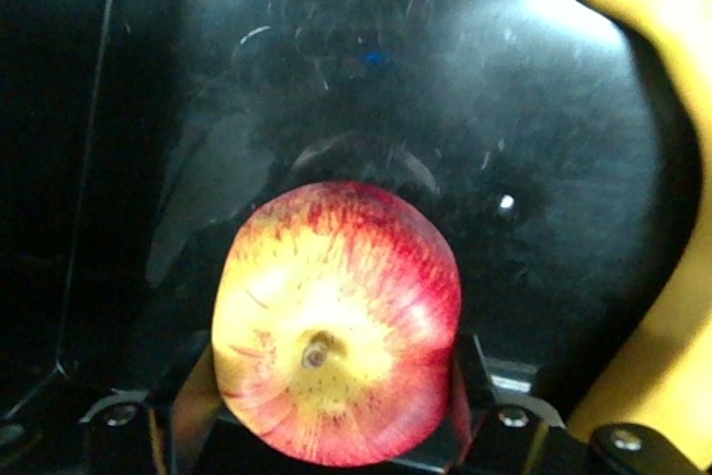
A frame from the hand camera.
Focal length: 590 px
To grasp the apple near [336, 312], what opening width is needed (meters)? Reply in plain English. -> I'd put it at 0.059 m.
